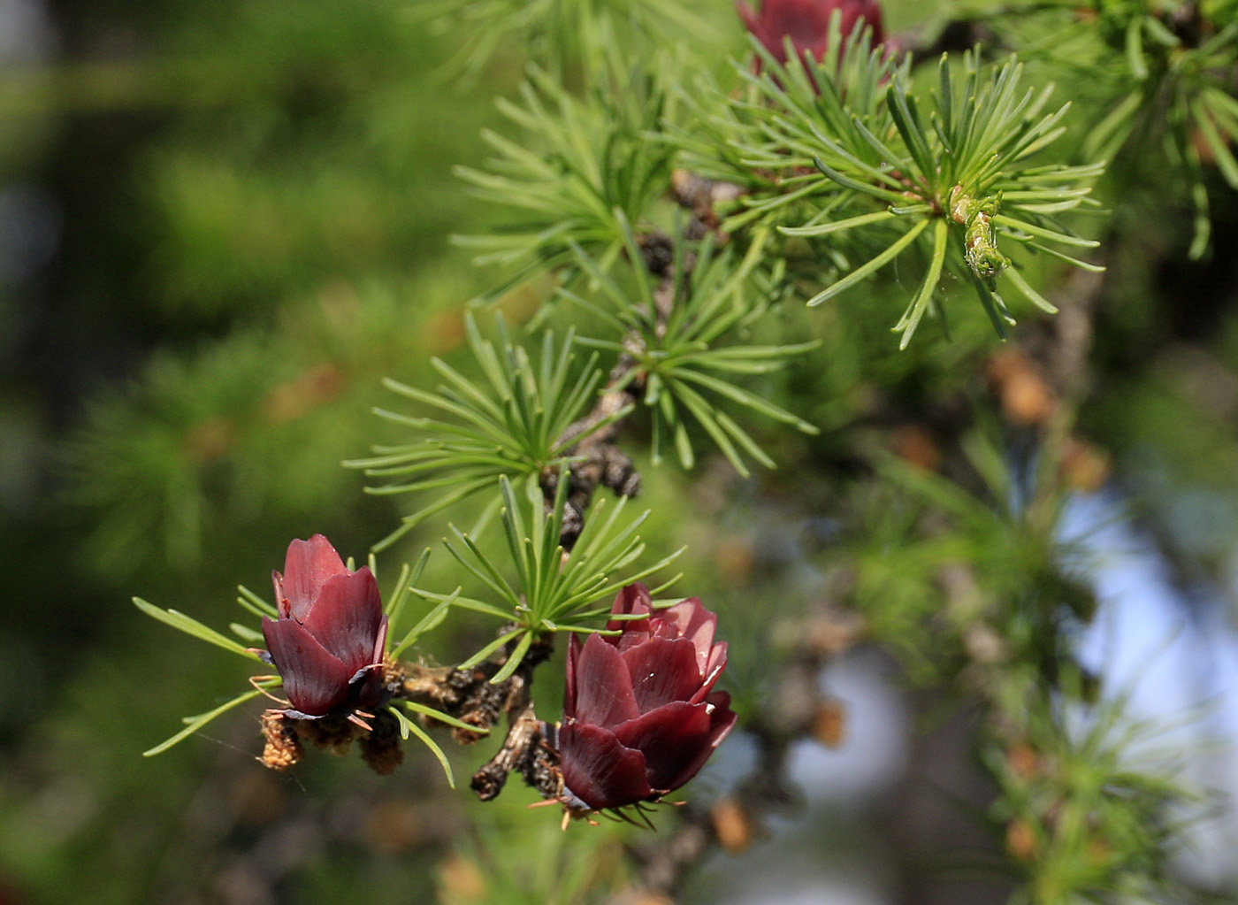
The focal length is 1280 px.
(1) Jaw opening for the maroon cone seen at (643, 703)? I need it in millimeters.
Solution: 11mm.
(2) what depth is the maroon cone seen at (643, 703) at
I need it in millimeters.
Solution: 87mm.
